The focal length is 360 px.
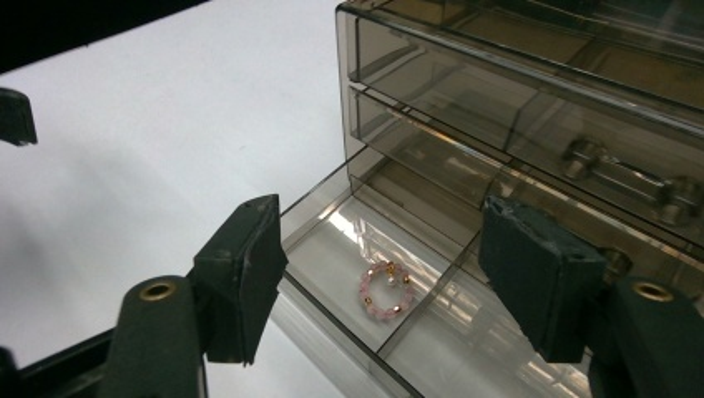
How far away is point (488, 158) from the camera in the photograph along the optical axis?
5.37 inches

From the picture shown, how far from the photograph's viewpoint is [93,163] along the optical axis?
24.6 centimetres

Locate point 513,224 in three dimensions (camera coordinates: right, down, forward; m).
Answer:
(0.037, 0.006, 0.083)

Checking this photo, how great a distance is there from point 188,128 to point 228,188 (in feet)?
0.249

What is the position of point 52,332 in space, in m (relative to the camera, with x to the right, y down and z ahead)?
(-0.140, 0.063, 0.168)

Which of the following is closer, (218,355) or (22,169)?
(218,355)

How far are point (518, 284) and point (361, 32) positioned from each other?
0.114 metres

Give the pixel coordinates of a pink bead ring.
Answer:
(382, 291)

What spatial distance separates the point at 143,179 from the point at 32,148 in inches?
4.11

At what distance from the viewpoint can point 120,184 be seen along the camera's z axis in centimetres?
23.0

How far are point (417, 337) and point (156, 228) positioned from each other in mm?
155

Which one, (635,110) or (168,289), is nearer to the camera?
(168,289)

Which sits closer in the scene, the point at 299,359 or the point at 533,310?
the point at 533,310

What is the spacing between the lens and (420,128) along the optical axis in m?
0.154

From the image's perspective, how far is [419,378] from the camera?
0.147 m

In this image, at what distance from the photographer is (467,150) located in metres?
0.142

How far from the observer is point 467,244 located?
0.187 meters

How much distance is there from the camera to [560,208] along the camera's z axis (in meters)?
0.126
